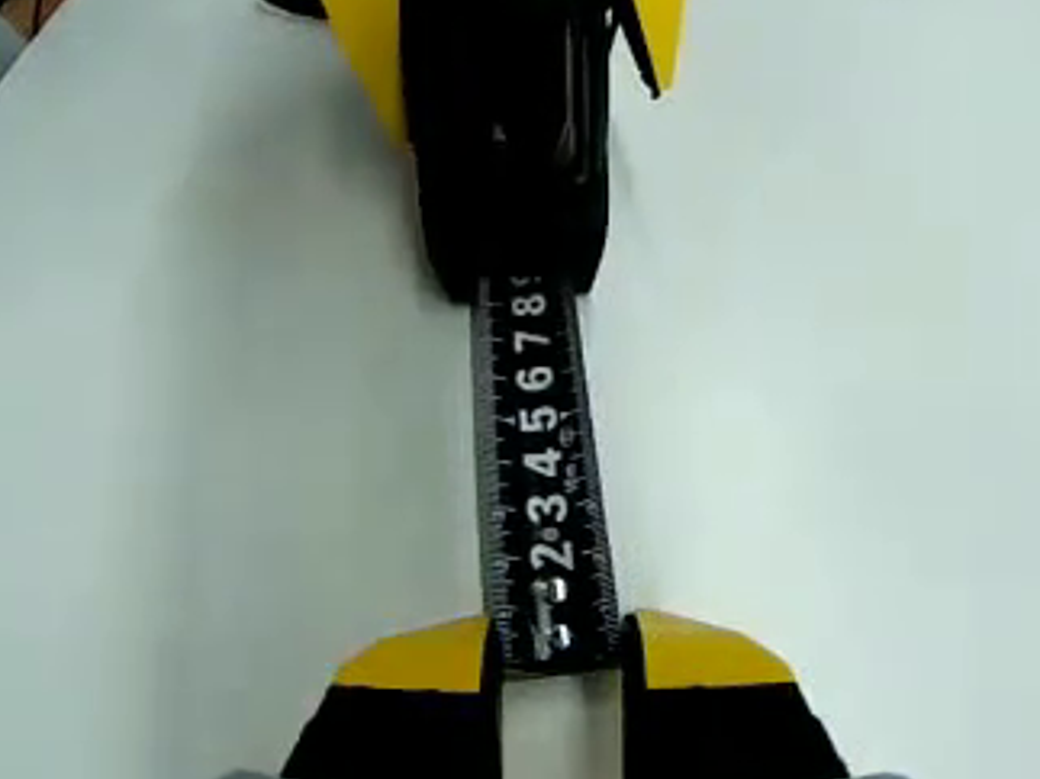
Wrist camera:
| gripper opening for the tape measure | 0.9 inches |
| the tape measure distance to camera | 4.5 inches |
